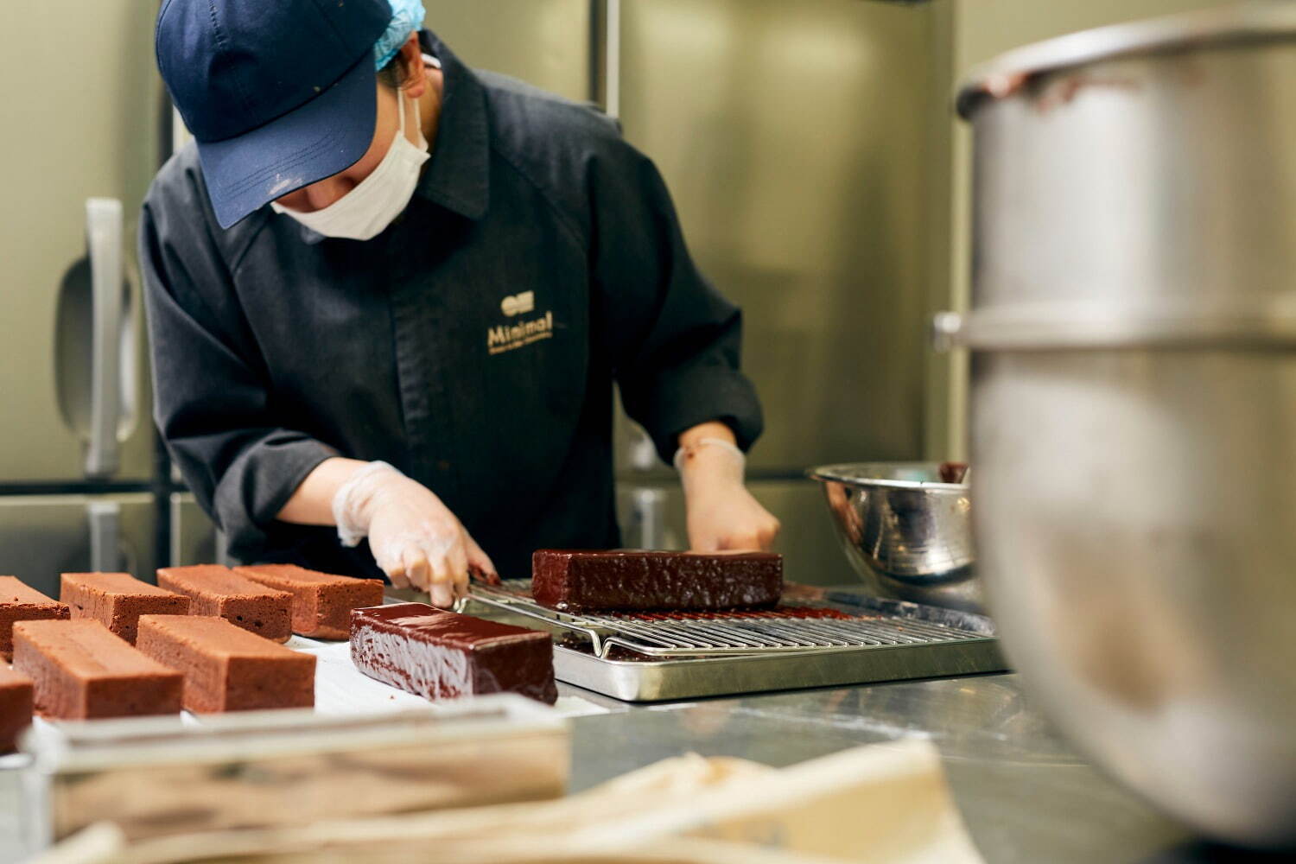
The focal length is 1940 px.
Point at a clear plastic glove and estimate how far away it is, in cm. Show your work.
Pixel: (409, 534)
Edges: (344, 483), (498, 581)
Span in pixels = √((498 − 344)² + (581 − 483)²) = 183 px
Actual span ≈ 14.0 cm
Depth = focal length × actual span ÷ span in pixels = 1940 × 14.0 ÷ 183 = 148.4 cm
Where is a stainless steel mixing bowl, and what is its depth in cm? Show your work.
Pixel: (905, 530)
Edges: (822, 465), (982, 609)
Span in pixels = √((982 − 822)² + (609 − 465)²) = 215 px
Actual span ≈ 15.6 cm
Depth = focal length × actual span ÷ span in pixels = 1940 × 15.6 ÷ 215 = 140.8 cm
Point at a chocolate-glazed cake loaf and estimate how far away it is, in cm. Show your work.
Pixel: (653, 581)
Edges: (531, 581), (780, 581)
Span in pixels = 780 − 531 = 249 px
Actual span ≈ 17.8 cm
Depth = focal length × actual span ÷ span in pixels = 1940 × 17.8 ÷ 249 = 138.7 cm
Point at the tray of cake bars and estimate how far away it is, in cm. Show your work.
Pixel: (726, 628)
Edges: (466, 605), (998, 651)
Span in pixels = √((998 − 466)² + (651 − 605)²) = 534 px
Actual span ≈ 36.3 cm
Depth = focal length × actual span ÷ span in pixels = 1940 × 36.3 ÷ 534 = 131.9 cm
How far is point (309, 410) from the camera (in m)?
1.741
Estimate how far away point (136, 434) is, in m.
2.168
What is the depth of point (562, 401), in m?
1.793
